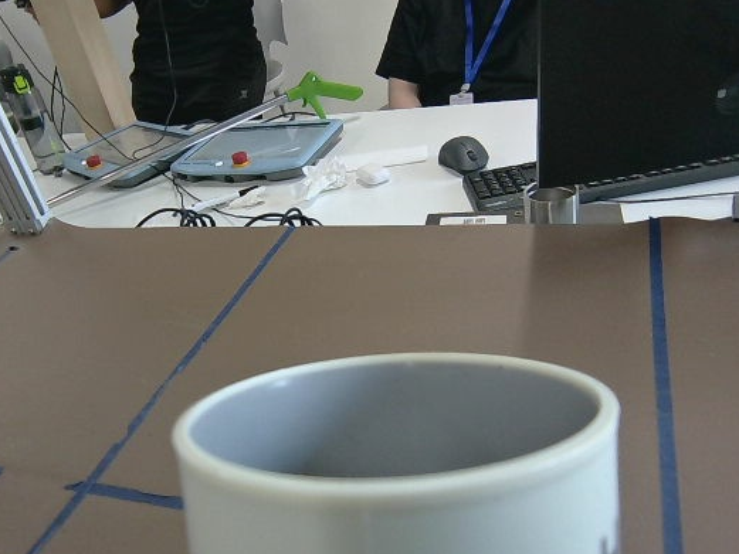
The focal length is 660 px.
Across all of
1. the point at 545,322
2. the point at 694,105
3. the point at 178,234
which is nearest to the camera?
the point at 545,322

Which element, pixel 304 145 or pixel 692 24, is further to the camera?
pixel 304 145

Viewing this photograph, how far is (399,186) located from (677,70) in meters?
0.513

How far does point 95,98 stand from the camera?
152.4 centimetres

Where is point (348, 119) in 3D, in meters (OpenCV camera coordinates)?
(-0.046, -0.338, 1.412)

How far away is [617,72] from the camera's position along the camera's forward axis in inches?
24.85

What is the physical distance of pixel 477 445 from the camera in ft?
0.562

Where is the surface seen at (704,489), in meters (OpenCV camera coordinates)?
(0.202, 0.128, 0.400)

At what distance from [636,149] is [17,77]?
1241mm

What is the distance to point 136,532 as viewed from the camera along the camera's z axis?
17.38 inches

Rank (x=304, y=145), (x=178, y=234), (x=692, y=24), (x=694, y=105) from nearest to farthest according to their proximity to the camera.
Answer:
(x=692, y=24) → (x=694, y=105) → (x=178, y=234) → (x=304, y=145)

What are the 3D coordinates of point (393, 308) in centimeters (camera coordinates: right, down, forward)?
(2.3, 2.9, 61.6)

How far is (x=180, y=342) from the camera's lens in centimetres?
62.9

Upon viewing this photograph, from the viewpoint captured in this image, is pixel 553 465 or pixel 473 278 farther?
pixel 473 278

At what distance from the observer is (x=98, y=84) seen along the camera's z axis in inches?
59.33

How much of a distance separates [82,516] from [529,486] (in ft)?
1.424

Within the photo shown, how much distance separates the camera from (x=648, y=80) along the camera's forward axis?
2.094 ft

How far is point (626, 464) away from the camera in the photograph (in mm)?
425

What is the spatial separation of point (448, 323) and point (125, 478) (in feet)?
0.963

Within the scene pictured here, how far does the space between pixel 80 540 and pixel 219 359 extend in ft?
0.644

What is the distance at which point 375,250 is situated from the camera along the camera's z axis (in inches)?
28.20

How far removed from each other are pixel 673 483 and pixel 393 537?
33.0 centimetres

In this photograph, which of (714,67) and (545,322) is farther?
(714,67)
